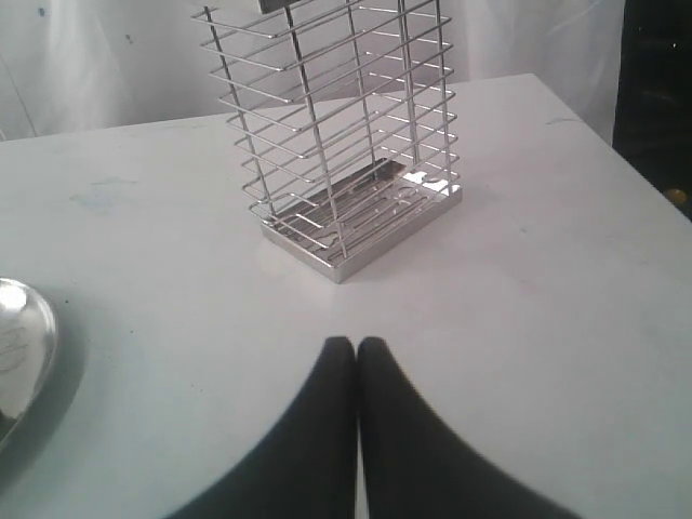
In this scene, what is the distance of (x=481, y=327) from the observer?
0.344 meters

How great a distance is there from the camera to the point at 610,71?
74.8cm

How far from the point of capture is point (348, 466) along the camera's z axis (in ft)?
0.281

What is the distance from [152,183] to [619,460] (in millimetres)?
485

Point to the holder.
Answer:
[346,141]

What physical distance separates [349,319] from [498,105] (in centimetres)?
37.1

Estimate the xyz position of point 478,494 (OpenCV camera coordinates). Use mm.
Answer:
(15, 29, 61)

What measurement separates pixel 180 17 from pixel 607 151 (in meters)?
0.548

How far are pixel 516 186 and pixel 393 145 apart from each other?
14.9 centimetres

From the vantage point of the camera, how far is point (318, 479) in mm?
67

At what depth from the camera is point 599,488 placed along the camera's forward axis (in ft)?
0.831

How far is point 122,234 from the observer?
1.618 feet

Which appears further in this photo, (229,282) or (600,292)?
(229,282)

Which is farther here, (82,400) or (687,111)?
(687,111)

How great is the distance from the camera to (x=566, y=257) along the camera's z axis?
0.389m

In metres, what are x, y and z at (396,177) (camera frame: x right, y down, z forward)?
(0.048, -0.056, 0.501)

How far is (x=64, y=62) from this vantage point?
0.745 meters

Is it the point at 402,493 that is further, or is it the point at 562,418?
the point at 562,418
